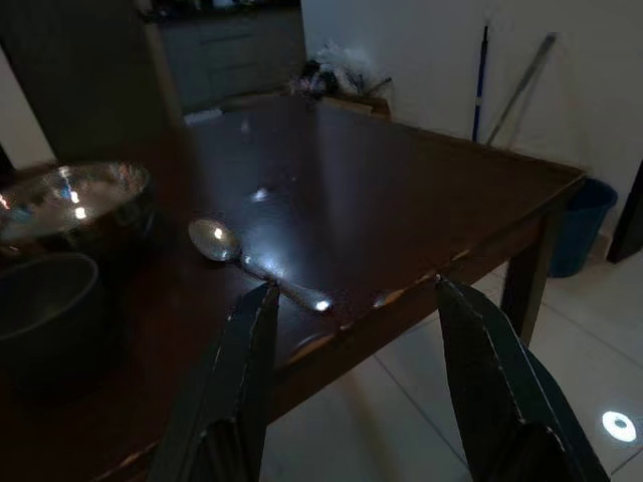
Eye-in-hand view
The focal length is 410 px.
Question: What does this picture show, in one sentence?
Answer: A gripper reaches toward a metal spoon on a dark wooden table in a dimly lit room.

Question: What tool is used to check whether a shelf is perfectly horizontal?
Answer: A spirit level

Question: Work out how far the surface at 523,286 is from the camera's viewpoint. [inches]
Answer: 21.2

Question: I need to know which of the surface at 295,333 and the spoon at 226,244 is farther from the camera.
Answer: spoon at 226,244

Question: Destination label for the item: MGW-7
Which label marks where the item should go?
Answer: The item should go to MGW-7.

Question: the surface at 367,339 further than 10 in from cam
(yes/no)
Answer: yes

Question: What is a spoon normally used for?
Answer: It is used for eating, stirring or serving food.

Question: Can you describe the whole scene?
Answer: A dark wooden table with a worn edge fills much of the view, with a spoon on it and a shiny metal bowl and a dark bowl-like container at the left. Behind it, two long handles lean against a pale wall near a blue bucket on a tiled floor. The two dark jaws of a gripper reach in from the bottom.

